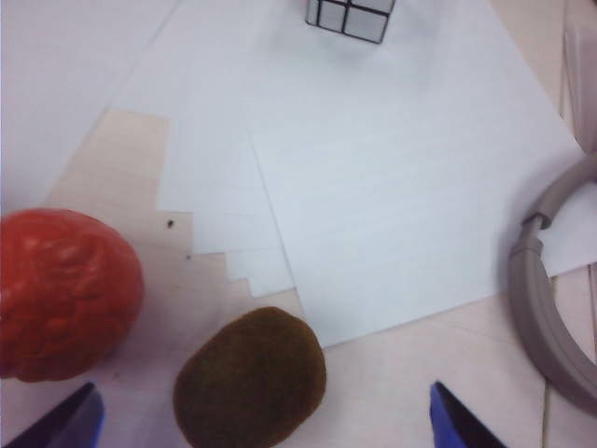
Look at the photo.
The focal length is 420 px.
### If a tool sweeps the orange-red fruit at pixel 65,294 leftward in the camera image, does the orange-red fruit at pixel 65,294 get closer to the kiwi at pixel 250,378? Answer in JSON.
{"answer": "no"}

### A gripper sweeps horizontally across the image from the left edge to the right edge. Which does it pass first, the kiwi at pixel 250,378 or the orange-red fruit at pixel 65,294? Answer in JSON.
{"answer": "the orange-red fruit"}

